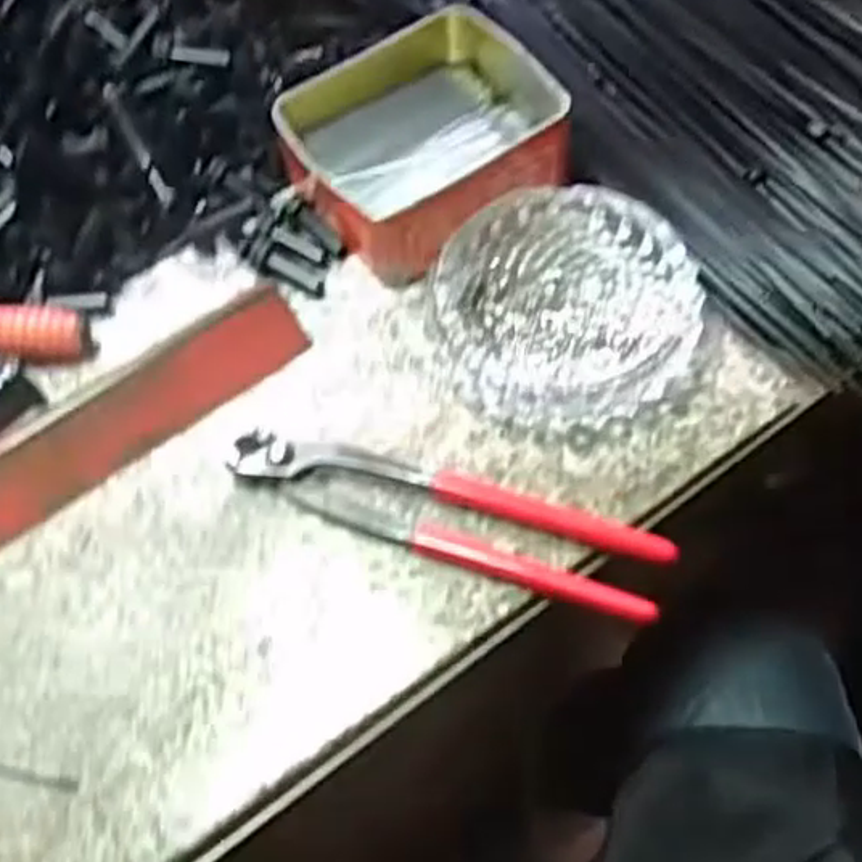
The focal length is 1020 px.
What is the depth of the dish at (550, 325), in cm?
47.5
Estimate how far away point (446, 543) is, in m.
0.434
